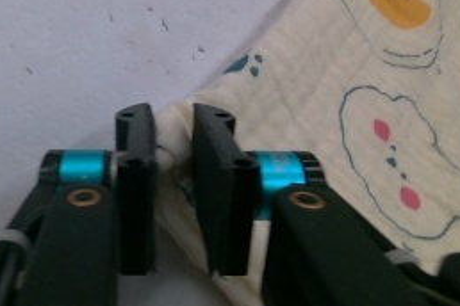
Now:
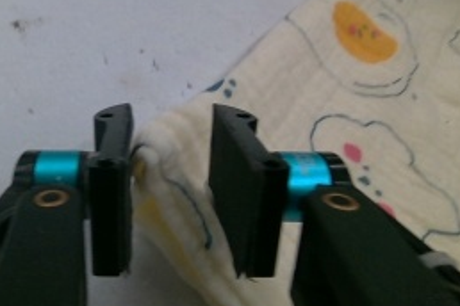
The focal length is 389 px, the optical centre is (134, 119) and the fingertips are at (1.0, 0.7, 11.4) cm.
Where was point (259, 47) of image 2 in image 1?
[285, 12]
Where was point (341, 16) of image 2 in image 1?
out of view
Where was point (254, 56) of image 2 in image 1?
[280, 23]
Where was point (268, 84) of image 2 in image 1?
[297, 55]
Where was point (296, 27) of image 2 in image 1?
out of view
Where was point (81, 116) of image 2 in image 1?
[84, 78]
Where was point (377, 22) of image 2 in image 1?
out of view
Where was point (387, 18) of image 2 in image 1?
out of view
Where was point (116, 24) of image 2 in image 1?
out of view
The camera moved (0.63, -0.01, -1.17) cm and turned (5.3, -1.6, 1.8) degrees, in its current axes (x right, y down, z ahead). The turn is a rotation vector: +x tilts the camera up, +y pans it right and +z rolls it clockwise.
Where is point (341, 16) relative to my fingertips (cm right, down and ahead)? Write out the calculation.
Same point in image 1: out of view, so can't triangulate
Depth ≈ 19.3 cm
Right of the camera ≈ 10.4 cm
Down from the camera ≈ -5.2 cm
Offset = (right, down, depth) - fingertips = (10.4, -5.2, 19.3) - (1.0, 0.7, 11.4) = (9.4, -5.9, 7.9) cm
Between the fingers? no
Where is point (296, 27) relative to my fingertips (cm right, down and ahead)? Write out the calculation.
Same point in image 1: out of view, so can't triangulate
Depth ≈ 17.8 cm
Right of the camera = (x - centre x) × depth / focal length = (296 - 134) × 17.8 / 389 = 7.4 cm
Down from the camera = (y - centre y) × depth / focal length = (27 - 119) × 17.8 / 389 = -4.2 cm
Offset = (right, down, depth) - fingertips = (7.4, -4.2, 17.8) - (1.0, 0.7, 11.4) = (6.4, -4.9, 6.4) cm
Between the fingers? no
